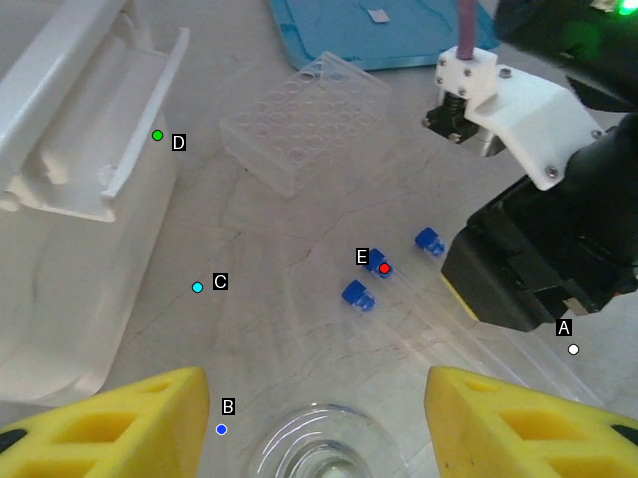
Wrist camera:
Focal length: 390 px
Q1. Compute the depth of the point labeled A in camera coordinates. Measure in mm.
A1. 262 millimeters or so.

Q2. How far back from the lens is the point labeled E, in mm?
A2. About 276 millimeters.

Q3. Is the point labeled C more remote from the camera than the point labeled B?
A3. yep

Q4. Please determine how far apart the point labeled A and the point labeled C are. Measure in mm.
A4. About 259 millimeters, straight-line.

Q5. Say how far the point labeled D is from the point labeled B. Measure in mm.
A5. Somewhere around 184 millimeters.

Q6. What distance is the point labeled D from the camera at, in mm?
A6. The point labeled D sits about 249 millimeters away.

